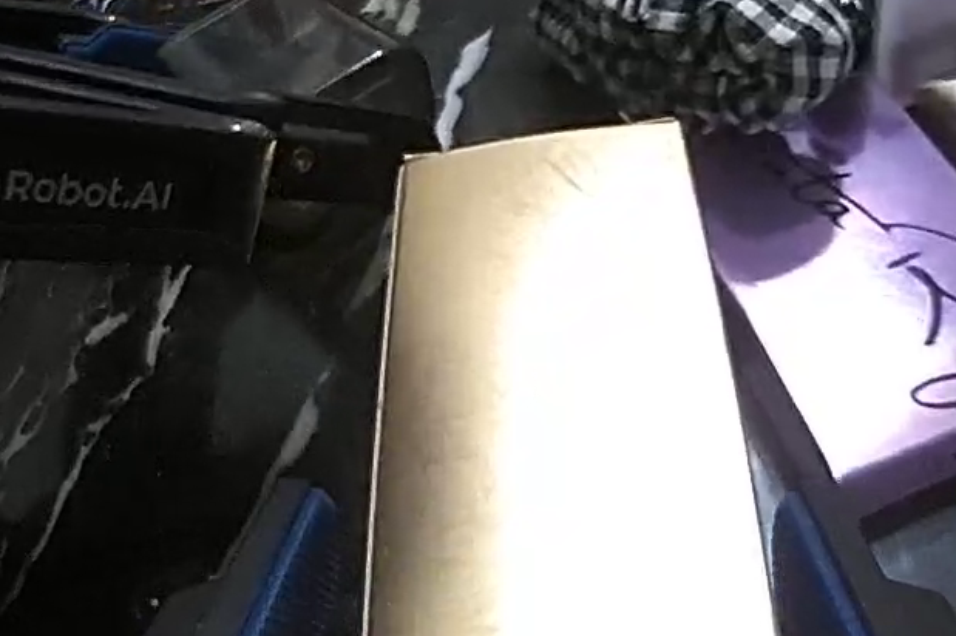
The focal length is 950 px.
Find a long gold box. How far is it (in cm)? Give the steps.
Location: (575, 507)
Endpoints: (371, 492), (749, 467)
Size in pixels = √((749 - 371)² + (492 - 467)²) = 379 px
Physical size ≈ 4.3 cm
Distance from the camera = focal length × physical size / size in pixels = 950 × 4.3 / 379 = 10.8 cm
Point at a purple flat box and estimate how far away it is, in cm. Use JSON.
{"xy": [915, 318], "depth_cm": 14.0}
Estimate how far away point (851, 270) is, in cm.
14.7
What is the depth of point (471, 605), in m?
0.097
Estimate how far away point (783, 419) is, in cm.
13.8
